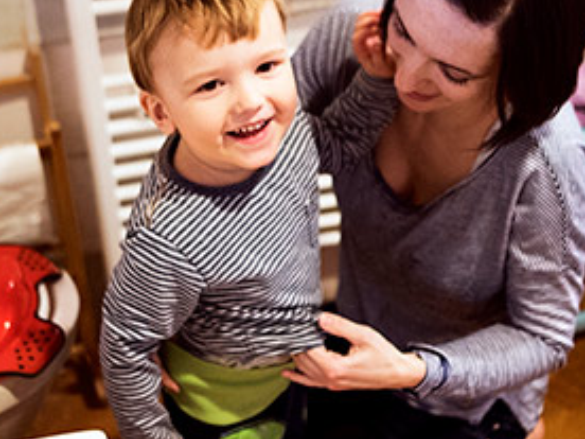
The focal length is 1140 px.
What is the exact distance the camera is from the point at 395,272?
1.34 m

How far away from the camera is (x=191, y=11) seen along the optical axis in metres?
0.95

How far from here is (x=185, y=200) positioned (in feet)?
3.41

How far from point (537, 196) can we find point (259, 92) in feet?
1.13

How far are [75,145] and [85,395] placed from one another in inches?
17.2

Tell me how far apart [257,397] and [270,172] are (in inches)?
10.8

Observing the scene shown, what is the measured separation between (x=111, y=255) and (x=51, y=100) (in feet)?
0.85

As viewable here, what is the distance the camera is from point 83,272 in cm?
181

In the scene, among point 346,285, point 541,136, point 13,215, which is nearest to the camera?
point 541,136

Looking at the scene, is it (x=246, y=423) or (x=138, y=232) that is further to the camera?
(x=246, y=423)

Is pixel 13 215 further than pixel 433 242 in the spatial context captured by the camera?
Yes

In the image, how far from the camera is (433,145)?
1.24 meters

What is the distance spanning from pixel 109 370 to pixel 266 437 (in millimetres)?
234

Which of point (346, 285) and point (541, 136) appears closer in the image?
point (541, 136)

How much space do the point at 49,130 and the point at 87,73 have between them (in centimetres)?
12

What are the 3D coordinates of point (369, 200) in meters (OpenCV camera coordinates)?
(0.09, -0.02, 1.30)

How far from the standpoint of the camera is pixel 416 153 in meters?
1.26

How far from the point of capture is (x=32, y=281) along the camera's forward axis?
5.01ft

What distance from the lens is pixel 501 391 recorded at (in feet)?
4.11

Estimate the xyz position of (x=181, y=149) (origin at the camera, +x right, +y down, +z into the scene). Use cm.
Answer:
(-10, -7, 106)

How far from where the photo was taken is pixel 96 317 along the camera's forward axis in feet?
6.47

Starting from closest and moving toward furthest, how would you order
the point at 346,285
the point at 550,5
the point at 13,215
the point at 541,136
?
the point at 550,5, the point at 541,136, the point at 346,285, the point at 13,215

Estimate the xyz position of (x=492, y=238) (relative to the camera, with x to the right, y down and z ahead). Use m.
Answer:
(0.21, 0.02, 1.22)
